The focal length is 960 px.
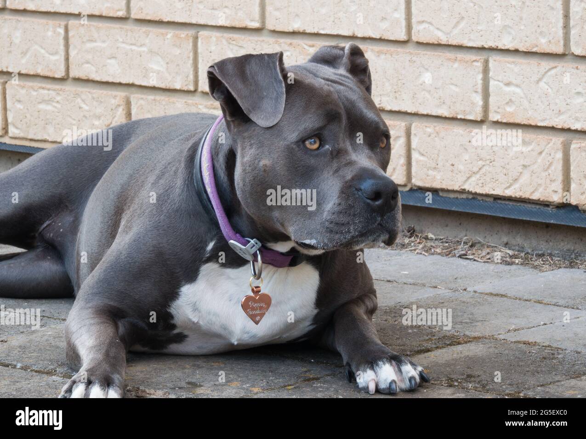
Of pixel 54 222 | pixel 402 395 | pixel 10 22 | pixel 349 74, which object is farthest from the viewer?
pixel 10 22

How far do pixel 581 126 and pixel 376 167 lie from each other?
2614 mm

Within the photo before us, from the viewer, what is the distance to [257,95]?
3.67 meters

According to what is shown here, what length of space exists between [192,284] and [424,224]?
309 cm

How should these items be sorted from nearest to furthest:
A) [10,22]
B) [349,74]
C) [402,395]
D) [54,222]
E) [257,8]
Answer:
[402,395], [349,74], [54,222], [257,8], [10,22]

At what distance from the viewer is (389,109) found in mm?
6466

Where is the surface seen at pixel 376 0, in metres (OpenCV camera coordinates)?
(0.55, -1.45, 6.35)

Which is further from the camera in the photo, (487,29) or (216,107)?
(216,107)

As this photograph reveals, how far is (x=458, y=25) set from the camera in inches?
239

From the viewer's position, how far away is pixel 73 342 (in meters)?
3.72

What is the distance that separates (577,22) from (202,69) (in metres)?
2.77

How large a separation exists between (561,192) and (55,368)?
339 centimetres

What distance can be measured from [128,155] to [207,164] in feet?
3.36

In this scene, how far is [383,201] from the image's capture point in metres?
3.49

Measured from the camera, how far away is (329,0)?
6.55 meters

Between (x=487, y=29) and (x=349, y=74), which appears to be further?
(x=487, y=29)

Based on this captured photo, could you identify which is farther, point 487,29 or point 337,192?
point 487,29

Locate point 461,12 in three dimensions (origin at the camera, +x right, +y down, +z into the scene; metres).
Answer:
(1.06, -1.31, 6.04)

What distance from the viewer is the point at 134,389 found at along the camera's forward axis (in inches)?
139

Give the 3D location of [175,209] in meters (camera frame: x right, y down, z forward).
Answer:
(-0.48, -0.04, 3.93)

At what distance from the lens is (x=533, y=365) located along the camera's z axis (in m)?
3.85

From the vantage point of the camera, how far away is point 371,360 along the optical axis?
3626mm

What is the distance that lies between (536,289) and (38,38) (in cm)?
473
